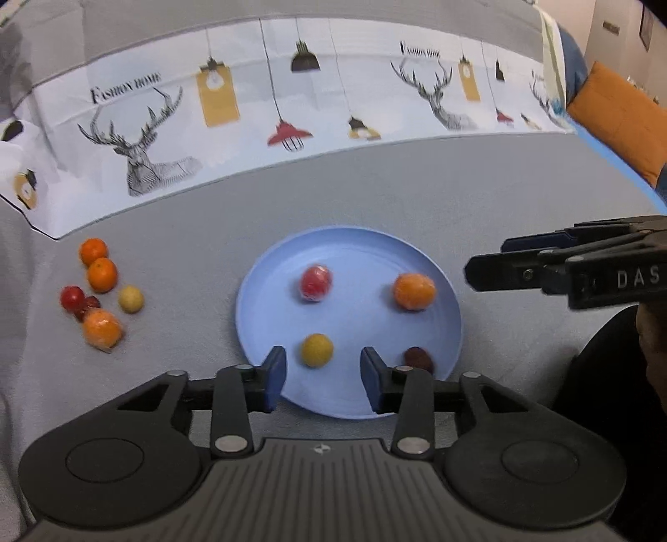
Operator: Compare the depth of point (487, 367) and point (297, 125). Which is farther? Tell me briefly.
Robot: The more distant is point (297, 125).
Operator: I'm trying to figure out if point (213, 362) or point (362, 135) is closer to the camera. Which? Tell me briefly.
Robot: That's point (213, 362).
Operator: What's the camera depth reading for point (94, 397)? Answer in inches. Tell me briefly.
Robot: The camera is 8.2 inches from point (94, 397).
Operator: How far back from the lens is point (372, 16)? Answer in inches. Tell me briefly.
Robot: About 18.3 inches from the camera.
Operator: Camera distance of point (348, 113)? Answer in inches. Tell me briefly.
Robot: It's about 20.6 inches away.
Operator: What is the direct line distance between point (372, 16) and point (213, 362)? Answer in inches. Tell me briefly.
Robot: Looks like 26.9 inches.
